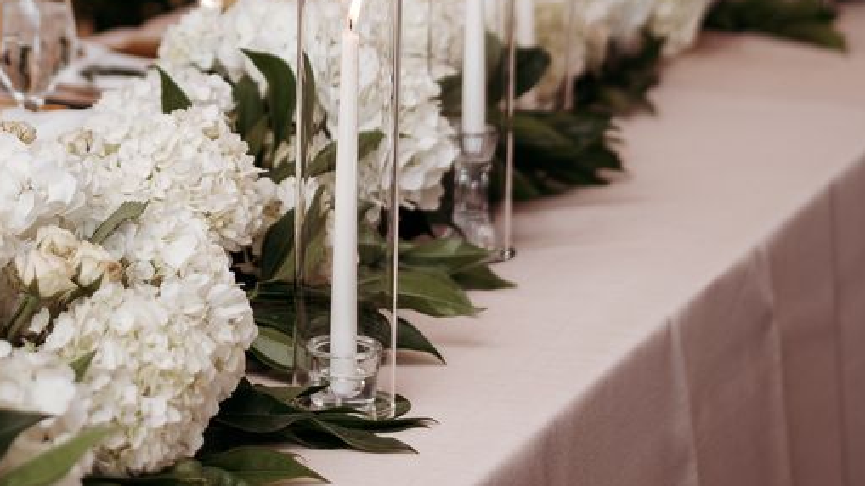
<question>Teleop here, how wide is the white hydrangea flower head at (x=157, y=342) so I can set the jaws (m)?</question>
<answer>0.171 m</answer>
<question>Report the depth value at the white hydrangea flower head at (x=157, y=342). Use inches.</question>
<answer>73.6 in</answer>
